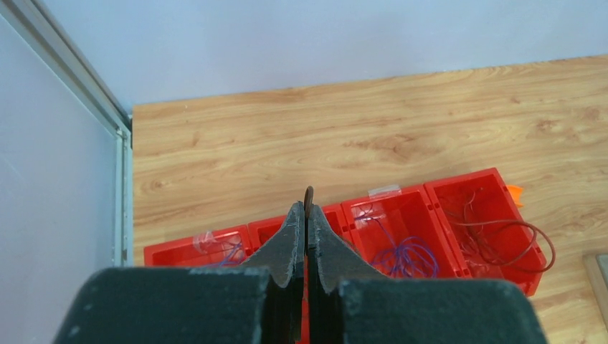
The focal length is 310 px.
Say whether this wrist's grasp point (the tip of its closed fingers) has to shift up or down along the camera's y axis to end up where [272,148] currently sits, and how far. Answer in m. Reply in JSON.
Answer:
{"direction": "up", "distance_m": 0.060}

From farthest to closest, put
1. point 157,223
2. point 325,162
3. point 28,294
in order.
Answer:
point 325,162, point 157,223, point 28,294

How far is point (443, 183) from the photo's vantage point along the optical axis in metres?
0.427

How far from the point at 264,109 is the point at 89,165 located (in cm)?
27.7

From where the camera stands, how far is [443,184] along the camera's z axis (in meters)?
0.427

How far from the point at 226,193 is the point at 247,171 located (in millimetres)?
47

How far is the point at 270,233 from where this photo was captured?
1.281ft

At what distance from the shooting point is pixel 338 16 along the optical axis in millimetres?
447

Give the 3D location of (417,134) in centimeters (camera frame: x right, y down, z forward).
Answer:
(19.2, -7.2, 55.2)

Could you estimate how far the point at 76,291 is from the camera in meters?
0.366

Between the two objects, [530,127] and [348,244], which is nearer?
[348,244]

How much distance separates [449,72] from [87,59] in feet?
2.035

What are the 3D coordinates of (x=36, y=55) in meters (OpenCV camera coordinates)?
(-0.321, -0.141, 0.361)

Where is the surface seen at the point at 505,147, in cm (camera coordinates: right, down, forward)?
(35.6, -5.0, 55.9)

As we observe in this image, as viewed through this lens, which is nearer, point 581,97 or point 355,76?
point 355,76

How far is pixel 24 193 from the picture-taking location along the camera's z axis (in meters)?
0.309

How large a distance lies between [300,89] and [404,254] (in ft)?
1.090

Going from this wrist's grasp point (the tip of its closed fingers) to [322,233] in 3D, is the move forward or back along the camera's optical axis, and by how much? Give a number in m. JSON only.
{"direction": "back", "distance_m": 0.045}

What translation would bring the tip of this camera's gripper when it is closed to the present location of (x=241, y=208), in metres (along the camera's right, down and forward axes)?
(-0.101, 0.034, 0.317)

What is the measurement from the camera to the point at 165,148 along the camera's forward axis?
0.492 m

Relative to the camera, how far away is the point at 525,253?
0.416 m

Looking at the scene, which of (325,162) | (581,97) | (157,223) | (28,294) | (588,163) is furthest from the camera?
(581,97)

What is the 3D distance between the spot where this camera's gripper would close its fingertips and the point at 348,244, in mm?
245

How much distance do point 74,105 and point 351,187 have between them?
417mm

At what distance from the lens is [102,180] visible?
47.5 centimetres

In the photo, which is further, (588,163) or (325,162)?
(588,163)

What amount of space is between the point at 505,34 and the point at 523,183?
27.4cm
